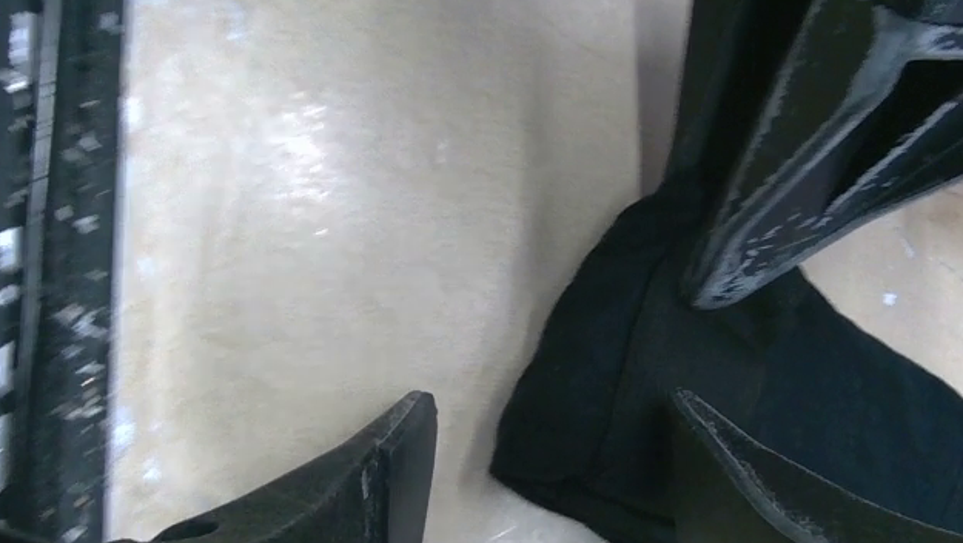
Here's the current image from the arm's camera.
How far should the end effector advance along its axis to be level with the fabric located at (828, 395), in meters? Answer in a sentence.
Depth-wise, along the approach, the fabric located at (828, 395) lies in front of the fingers by 0.032 meters.
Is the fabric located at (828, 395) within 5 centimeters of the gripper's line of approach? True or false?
False.
